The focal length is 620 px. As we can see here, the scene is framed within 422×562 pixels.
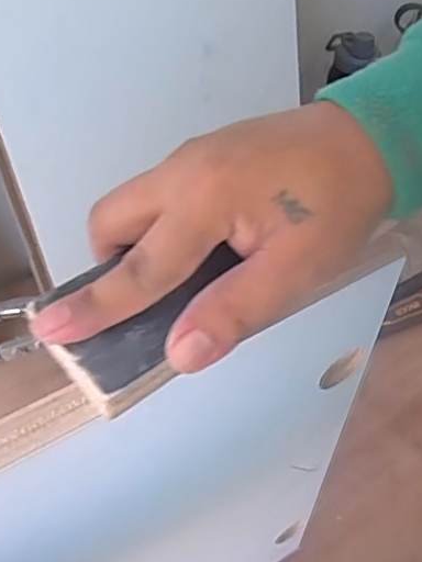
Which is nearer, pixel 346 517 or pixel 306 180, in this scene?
pixel 306 180

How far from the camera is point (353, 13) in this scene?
146.2 centimetres

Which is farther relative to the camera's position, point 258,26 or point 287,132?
point 258,26

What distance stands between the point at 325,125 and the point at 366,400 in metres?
0.60

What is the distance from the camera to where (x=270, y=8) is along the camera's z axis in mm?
672

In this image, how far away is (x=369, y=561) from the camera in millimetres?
665

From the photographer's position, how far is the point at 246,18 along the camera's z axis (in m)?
0.67

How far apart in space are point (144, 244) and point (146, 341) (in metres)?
0.04

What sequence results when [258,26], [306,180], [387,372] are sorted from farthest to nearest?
[387,372], [258,26], [306,180]

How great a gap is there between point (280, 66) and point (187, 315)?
0.53m

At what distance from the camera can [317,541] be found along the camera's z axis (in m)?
0.67

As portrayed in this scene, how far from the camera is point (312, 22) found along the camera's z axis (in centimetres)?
150.7

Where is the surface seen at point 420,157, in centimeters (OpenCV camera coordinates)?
(8.4, -5.0, 24.5)

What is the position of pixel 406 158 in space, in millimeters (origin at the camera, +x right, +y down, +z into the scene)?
(78, -49, 243)

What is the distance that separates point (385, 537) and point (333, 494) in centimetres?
7.1

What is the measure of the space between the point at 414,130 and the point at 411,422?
0.60m

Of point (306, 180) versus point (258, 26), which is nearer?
point (306, 180)

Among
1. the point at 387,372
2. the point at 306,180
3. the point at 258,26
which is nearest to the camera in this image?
the point at 306,180

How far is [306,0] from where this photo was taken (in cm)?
146.6

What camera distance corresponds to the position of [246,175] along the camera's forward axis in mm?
232

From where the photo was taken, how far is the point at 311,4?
58.10 inches

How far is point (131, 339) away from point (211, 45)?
1.668ft

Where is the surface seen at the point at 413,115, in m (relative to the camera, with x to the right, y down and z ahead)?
(0.081, -0.066, 0.243)
